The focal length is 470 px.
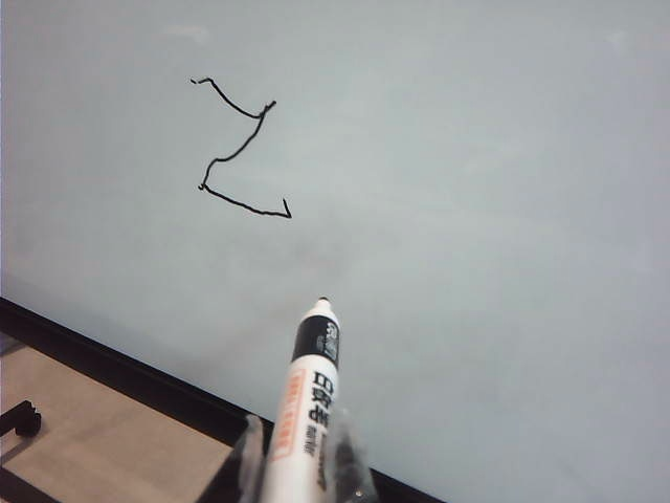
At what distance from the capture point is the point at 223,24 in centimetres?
30.2

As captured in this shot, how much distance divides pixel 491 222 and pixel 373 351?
0.412 ft

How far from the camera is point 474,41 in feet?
0.798

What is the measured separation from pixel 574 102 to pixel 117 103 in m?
0.313

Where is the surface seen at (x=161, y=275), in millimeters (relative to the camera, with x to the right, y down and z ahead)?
(-152, 21, 405)

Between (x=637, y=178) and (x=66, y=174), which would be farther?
(x=66, y=174)

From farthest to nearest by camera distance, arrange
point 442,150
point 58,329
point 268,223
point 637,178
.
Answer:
1. point 58,329
2. point 268,223
3. point 442,150
4. point 637,178

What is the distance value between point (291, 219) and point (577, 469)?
242mm

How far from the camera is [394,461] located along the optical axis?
0.361 meters

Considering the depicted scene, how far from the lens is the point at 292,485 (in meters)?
0.089

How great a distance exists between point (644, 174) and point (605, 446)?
0.536 feet

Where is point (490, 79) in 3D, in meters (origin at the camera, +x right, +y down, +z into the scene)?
(0.077, -0.088, 0.245)

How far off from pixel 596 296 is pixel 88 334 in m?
0.458

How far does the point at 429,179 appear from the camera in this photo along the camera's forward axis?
0.907 feet

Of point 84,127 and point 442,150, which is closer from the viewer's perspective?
point 442,150

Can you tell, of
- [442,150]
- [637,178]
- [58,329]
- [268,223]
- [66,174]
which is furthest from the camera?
[58,329]

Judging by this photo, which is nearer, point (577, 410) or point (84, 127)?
point (577, 410)

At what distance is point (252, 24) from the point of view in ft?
0.962

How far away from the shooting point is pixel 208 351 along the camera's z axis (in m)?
0.411

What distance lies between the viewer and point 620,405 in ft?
0.894

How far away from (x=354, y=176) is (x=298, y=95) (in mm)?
60

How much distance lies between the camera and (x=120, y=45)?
0.343 meters

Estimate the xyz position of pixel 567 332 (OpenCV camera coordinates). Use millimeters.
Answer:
(129, 47, 272)
